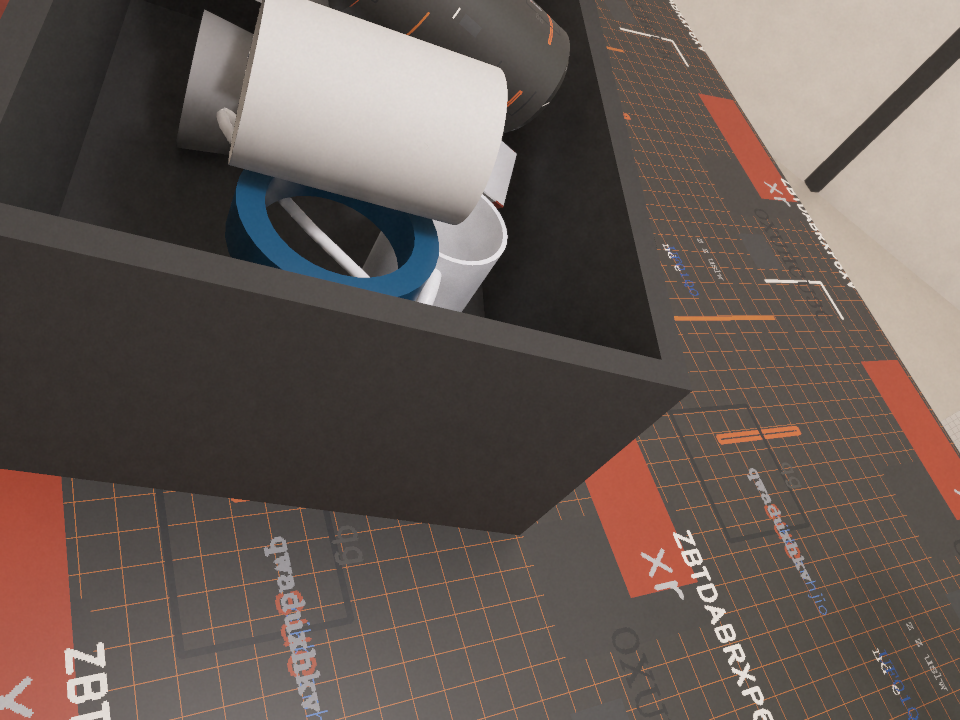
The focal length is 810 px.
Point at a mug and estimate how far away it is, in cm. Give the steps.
Position in the image: (367, 112)
Opposite edges: (244, 76), (499, 144)
Span in the image = sqrt((499 - 244)^2 + (144 - 76)^2) = 264 px
Physical span ≈ 11.3 cm
Depth = focal length * physical span / span in the image = 810 * 11.3 / 264 = 34.7 cm
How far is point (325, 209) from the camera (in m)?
0.56
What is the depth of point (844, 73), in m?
2.12
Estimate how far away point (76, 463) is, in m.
0.38
